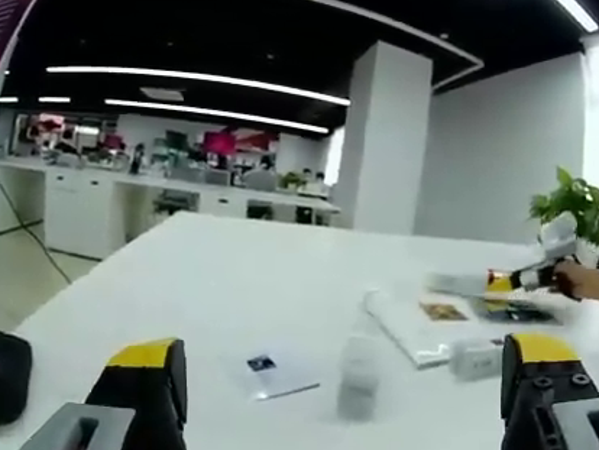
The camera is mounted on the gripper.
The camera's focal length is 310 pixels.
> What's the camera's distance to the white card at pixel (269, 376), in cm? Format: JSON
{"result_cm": 24.7}
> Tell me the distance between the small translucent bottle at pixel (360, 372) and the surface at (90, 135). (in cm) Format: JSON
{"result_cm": 552.9}
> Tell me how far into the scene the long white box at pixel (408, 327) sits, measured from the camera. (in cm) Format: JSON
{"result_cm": 37.0}
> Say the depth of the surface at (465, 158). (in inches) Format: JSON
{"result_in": 129.7}
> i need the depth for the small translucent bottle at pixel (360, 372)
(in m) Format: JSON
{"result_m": 0.245}
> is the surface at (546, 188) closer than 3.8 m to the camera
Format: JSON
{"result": true}
